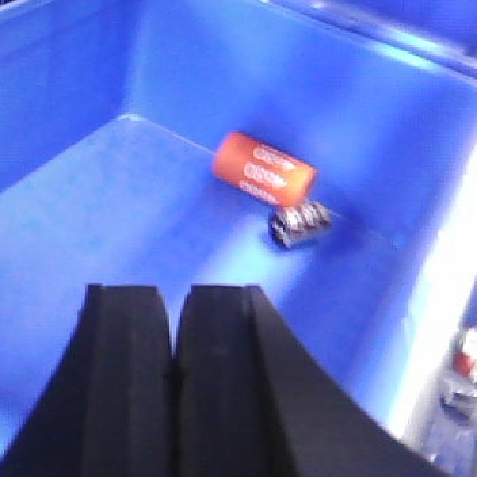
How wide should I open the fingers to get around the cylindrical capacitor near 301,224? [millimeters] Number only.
28
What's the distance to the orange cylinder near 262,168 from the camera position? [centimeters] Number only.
58
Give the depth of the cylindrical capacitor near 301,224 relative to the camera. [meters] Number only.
0.55
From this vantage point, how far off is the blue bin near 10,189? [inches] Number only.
21
